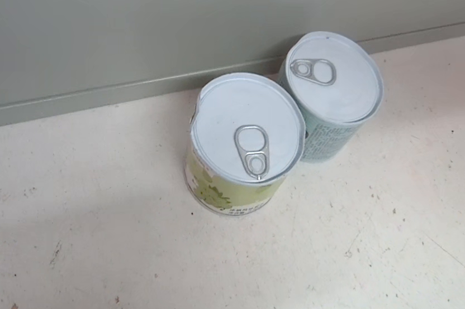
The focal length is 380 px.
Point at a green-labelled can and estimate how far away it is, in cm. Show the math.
Position in the image: (247, 125)
Edge pixels: (236, 215), (255, 75)
Apparent size = √((255 − 236)² + (215 − 75)²) = 141 px
Real size ≈ 9.0 cm
Depth = focal length × real size ÷ apparent size = 380 × 9.0 ÷ 141 = 24.3 cm
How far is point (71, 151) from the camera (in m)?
0.27
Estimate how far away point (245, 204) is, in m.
0.25
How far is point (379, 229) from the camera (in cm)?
29.2
